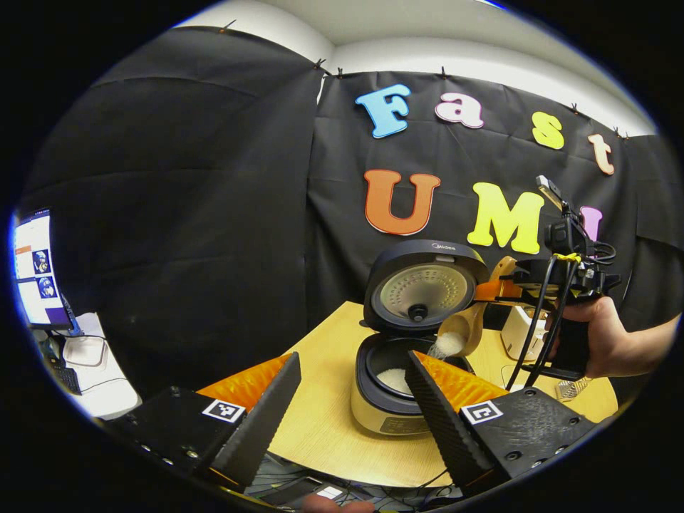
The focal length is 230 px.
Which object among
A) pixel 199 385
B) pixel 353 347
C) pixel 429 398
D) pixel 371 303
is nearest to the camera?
pixel 429 398

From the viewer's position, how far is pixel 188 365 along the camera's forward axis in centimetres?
64.5

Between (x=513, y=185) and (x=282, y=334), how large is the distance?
1.296 metres

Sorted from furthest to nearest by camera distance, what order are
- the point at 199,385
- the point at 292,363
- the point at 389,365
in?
the point at 199,385 → the point at 389,365 → the point at 292,363

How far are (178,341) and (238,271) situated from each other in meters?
0.408

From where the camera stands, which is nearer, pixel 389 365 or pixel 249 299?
pixel 389 365

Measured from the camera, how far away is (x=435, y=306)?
1.273ft

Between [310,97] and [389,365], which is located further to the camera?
[310,97]

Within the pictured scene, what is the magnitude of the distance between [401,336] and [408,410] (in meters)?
0.196

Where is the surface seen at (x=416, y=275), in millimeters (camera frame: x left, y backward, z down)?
(-120, -353, 35)

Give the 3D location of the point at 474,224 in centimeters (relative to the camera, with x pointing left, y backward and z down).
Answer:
(-54.2, -81.0, -15.1)

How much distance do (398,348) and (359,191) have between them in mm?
742

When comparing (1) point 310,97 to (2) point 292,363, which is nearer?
(2) point 292,363

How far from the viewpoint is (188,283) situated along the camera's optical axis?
2.160ft

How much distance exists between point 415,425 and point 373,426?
7.1 cm

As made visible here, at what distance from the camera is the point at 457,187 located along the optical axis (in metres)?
0.807

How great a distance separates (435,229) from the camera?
86.0cm

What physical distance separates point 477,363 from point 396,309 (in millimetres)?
404

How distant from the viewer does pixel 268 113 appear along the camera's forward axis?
28.83 inches

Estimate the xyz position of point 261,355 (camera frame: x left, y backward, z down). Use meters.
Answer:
(0.381, -0.906, 0.509)

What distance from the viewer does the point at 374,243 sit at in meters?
0.941

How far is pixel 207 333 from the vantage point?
71.8 centimetres

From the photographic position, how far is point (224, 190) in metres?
0.705
